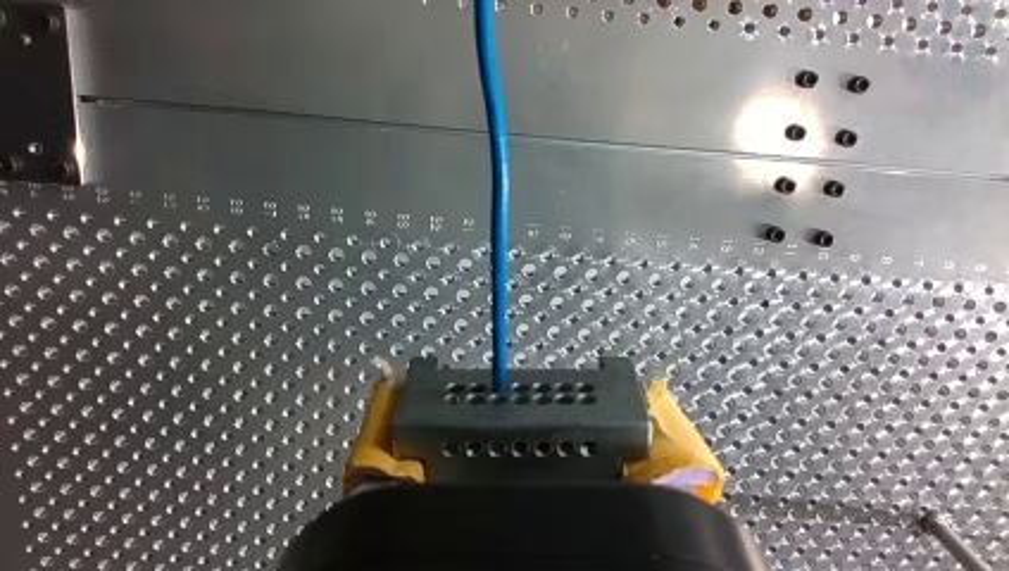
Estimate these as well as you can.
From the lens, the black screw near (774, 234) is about 43.8 centimetres away.
